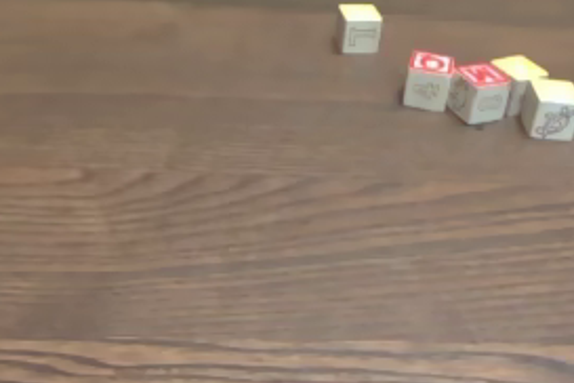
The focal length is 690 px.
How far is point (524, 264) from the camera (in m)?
0.352
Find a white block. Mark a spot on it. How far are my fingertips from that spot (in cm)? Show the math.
Where the fingertips would meet: pixel (293, 342), depth ~ 9.5 cm
White block: pixel (551, 106), depth ~ 44.6 cm
Ahead = object depth - fingertip depth = 44.6 - 9.5 = 35.1 cm
Right of the fingertips ~ 16.5 cm
Down from the fingertips ~ -3.0 cm
Total distance = sqrt(ahead**2 + right**2 + down**2) = sqrt(35.1**2 + 16.5**2 + (-3.0)**2) = 38.9 cm
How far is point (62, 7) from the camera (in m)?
0.580
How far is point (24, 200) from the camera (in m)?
0.364
